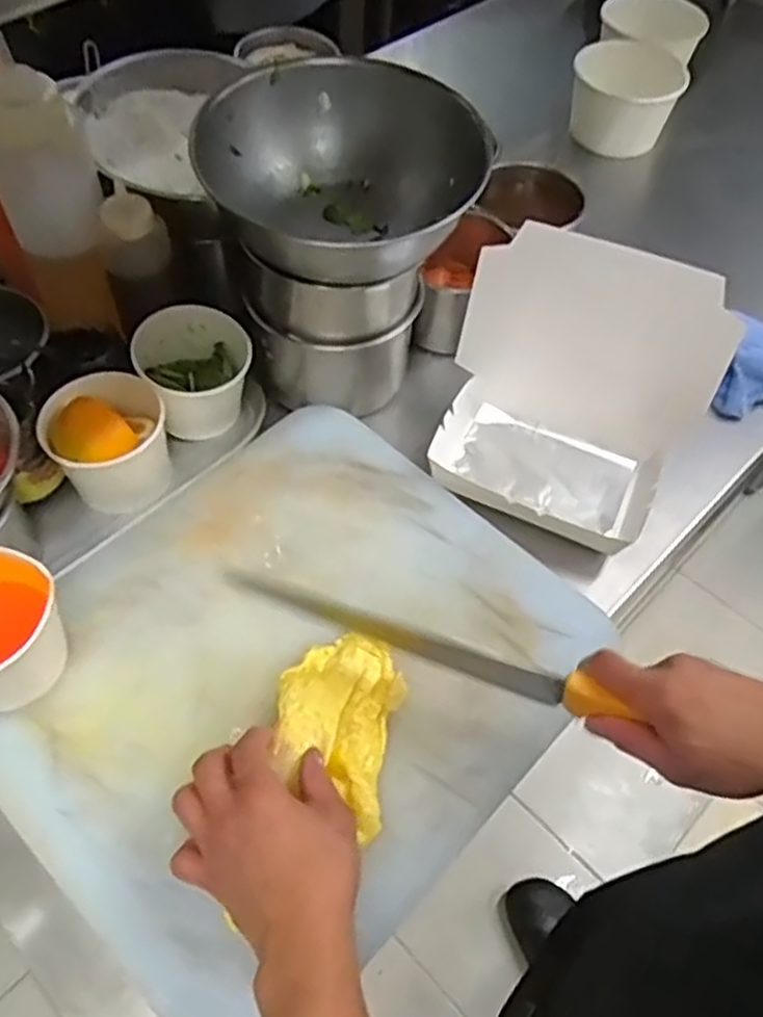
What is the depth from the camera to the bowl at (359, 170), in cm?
63.0
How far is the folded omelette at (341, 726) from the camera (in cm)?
53.0
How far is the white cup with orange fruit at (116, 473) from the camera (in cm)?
64.1
